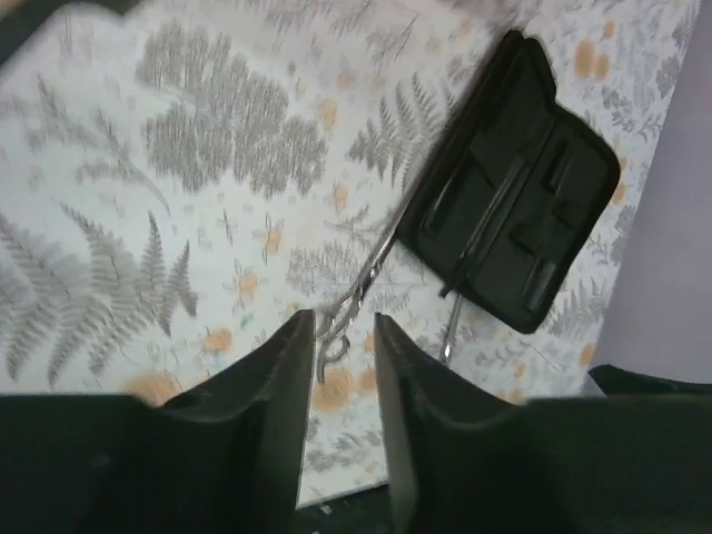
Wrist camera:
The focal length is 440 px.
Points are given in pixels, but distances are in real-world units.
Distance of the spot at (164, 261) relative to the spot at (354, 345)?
About 6.8 in.
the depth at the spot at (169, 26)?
About 9.2 in.
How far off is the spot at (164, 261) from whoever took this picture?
About 10.4 in.
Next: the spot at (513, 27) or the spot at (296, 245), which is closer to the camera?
The spot at (296, 245).
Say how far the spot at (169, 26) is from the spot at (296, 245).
About 6.0 in.
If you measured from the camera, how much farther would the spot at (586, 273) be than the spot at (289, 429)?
About 19.3 in.
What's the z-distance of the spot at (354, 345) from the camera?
About 14.5 in.
